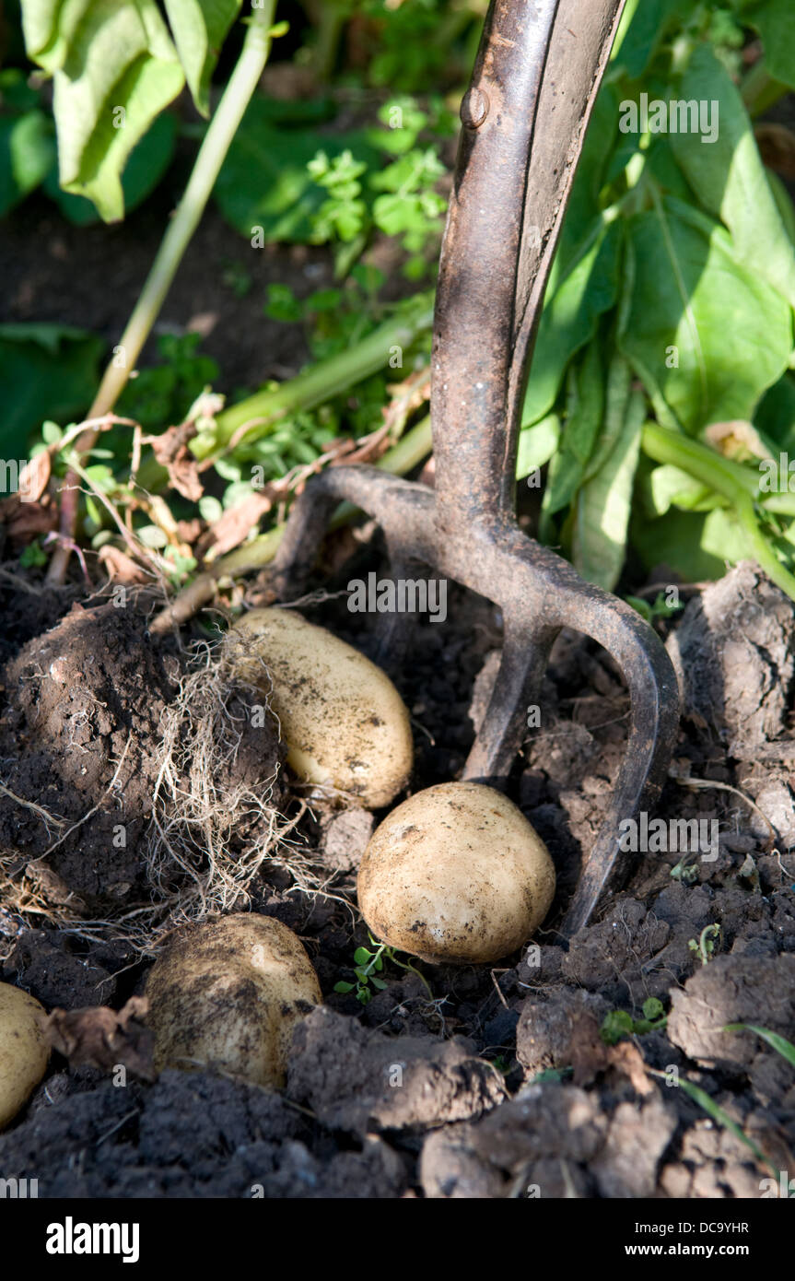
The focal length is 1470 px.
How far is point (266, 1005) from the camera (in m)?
0.540
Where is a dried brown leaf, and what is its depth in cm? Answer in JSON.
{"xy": [104, 1037], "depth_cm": 51.6}
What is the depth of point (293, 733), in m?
0.634
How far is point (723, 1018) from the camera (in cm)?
51.6
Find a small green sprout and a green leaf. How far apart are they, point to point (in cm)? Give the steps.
Small green sprout: pixel (373, 969), depth ≈ 59.1 cm
Green leaf: pixel (608, 493), depth ≈ 72.0 cm
Difference across the image ≈ 23.4 cm
Depth difference = 72.0 − 59.1 = 12.9 cm
Distance = √(difference across the image² + depth difference²) = √(23.4² + 12.9²) = 26.7 cm
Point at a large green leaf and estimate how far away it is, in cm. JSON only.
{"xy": [574, 318], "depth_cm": 70.6}
